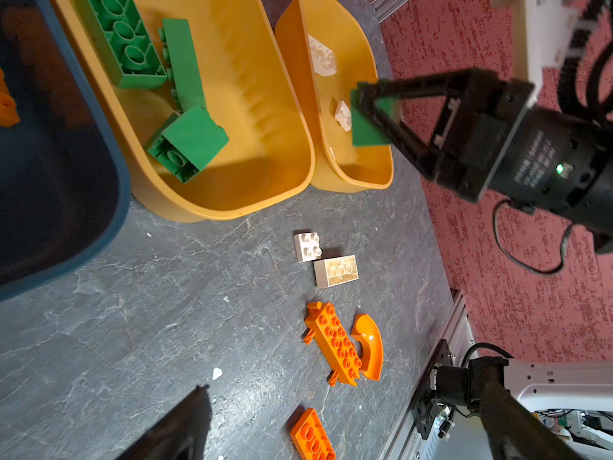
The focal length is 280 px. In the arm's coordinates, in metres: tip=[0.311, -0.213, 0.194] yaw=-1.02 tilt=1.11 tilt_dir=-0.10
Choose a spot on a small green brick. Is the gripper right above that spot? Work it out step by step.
Small green brick: at (367, 135)
Where the gripper would land: (157, 369)
Offset right in the picture ≈ 0.072 m
Offset up in the picture ≈ 0.167 m
Picture right, in the arm's axes = (cos(yaw), sin(yaw)) = (cos(-1.02), sin(-1.02)) = (0.523, -0.852)
Picture up, in the arm's axes = (-sin(yaw), cos(yaw)) = (0.852, 0.523)
Move = offset right × picture right + offset up × picture up = 0.072 × (0.523, -0.852) + 0.167 × (0.852, 0.523) = (0.180, 0.026) m
Target = tip + move = (0.311, -0.213) + (0.180, 0.026) = (0.491, -0.187) m
Length of the move = √(0.180² + 0.026²) = 0.182 m
Lined up (within 0.02 m)? 0.182 ≥ 0.02, so no
